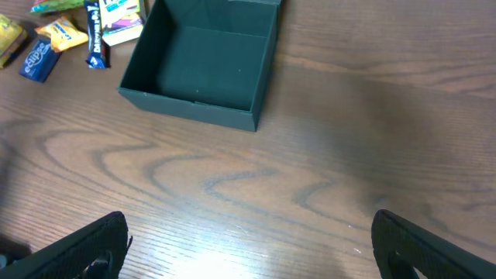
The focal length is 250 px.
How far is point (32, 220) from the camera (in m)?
0.388
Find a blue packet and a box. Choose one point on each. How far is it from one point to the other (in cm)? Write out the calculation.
Blue packet: pixel (42, 58), depth: about 44.9 cm
Box: pixel (197, 74), depth: about 43.7 cm
Difference across the image: about 28.5 cm
Depth difference = 44.9 - 43.7 = 1.2 cm
Straight-line distance = sqrt(difference across the image^2 + depth difference^2) = sqrt(28.5^2 + 1.2^2) = 28.5 cm
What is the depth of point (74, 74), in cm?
46.0
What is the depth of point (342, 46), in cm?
43.0
